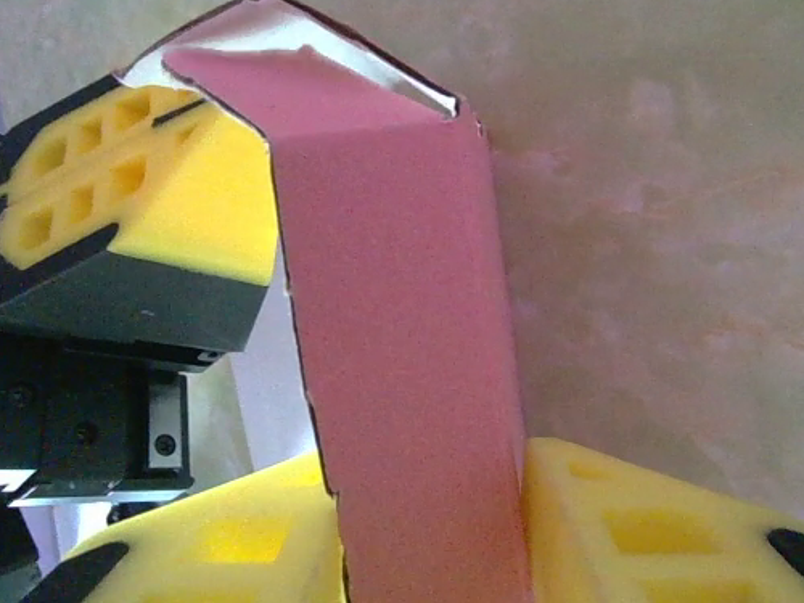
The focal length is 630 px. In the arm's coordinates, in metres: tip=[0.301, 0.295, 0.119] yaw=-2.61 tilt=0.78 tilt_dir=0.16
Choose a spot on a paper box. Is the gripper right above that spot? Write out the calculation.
Paper box: at (391, 290)
Going straight down, the gripper lands at: (707, 303)
Error right in the image ≈ 0.009 m (as if seen from straight overhead; perspective puts the point's pixel left of the landing spot)
Error up in the image ≈ 0.033 m
Image right, in the arm's axes = (cos(yaw), sin(yaw)) = (cos(-2.61), sin(-2.61)) = (-0.862, -0.507)
Image up, in the arm's axes = (-sin(yaw), cos(yaw)) = (0.507, -0.862)
Move = error right × image right + error up × image up = 0.009 × (-0.862, -0.507) + 0.033 × (0.507, -0.862) = (0.009, -0.033) m
Goal = tip + move = (0.301, 0.295) + (0.009, -0.033) = (0.310, 0.262) m
Distance to move = √(0.009² + (-0.033)²) = 0.034 m
Lined up (within 0.02 m)? 0.034 ≥ 0.02, so no
